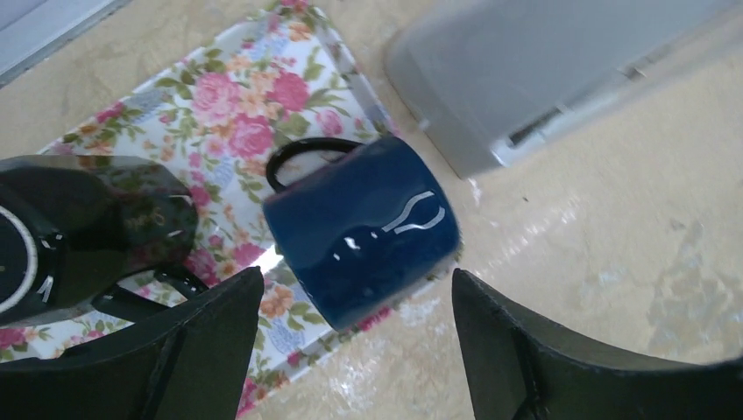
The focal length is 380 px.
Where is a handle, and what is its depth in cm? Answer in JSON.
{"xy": [293, 157], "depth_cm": 25.9}
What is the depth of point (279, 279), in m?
0.267
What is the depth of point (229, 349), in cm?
11.2
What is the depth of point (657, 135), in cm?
29.1
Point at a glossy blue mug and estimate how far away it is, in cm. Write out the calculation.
Pixel: (364, 231)
Endpoints: (285, 260), (426, 166)
Size in the image = sqrt((426 - 285)**2 + (260 - 166)**2) = 169 px
Physical size ~ 8.4 cm
Distance = focal length * physical size / size in the image = 380 * 8.4 / 169 = 18.9 cm
